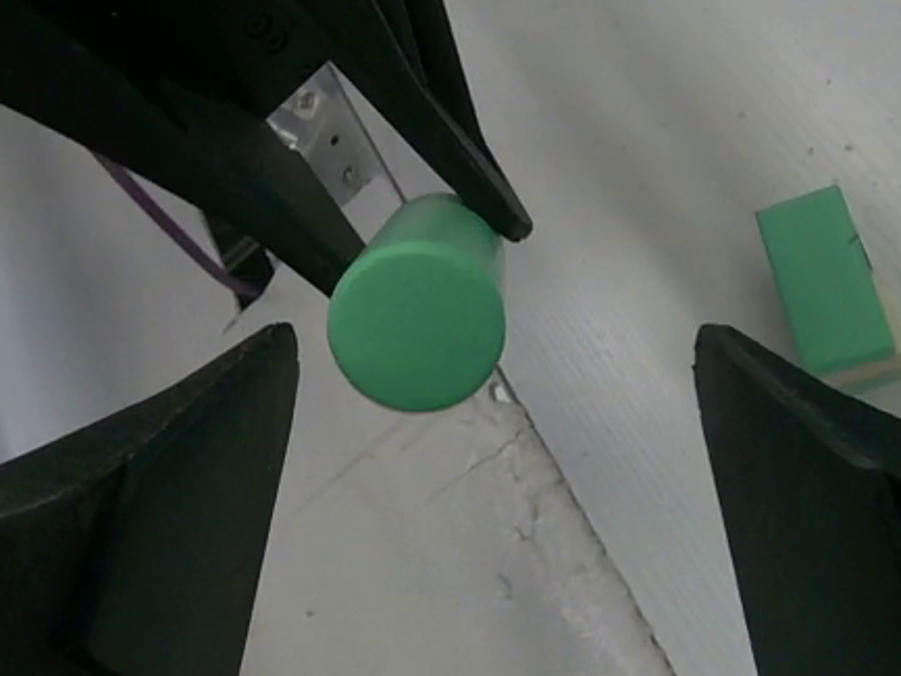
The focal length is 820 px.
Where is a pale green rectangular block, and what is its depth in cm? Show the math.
Location: (831, 286)
Edge pixels: (784, 309), (872, 277)
Size in the image = sqrt((872 - 784)^2 + (309 - 277)^2) = 94 px
Physical size ≈ 2.9 cm
Distance from the camera = focal length * physical size / size in the image = 820 * 2.9 / 94 = 25.3 cm
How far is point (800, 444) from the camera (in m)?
0.10
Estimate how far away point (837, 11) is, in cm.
37.4
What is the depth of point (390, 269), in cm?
13.8
